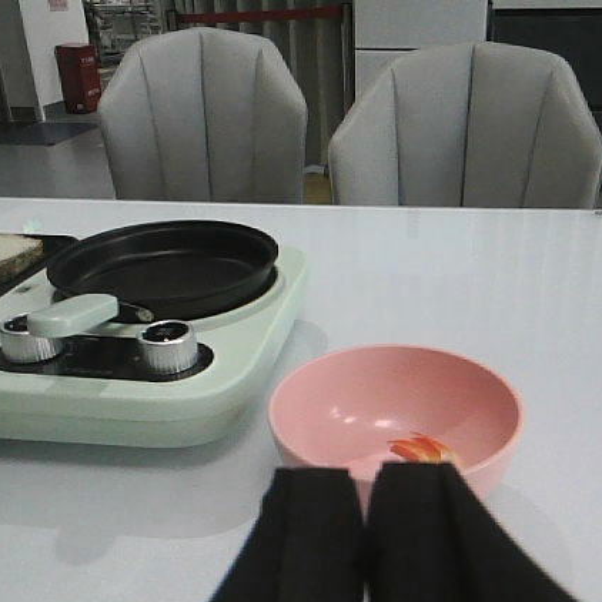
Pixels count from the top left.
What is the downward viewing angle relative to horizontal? 24 deg
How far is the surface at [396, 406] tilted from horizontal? 56 deg
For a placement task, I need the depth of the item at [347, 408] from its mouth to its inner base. 49mm
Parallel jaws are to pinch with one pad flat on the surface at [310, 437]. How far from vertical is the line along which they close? 62 deg
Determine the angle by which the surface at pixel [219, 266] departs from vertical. 86 deg
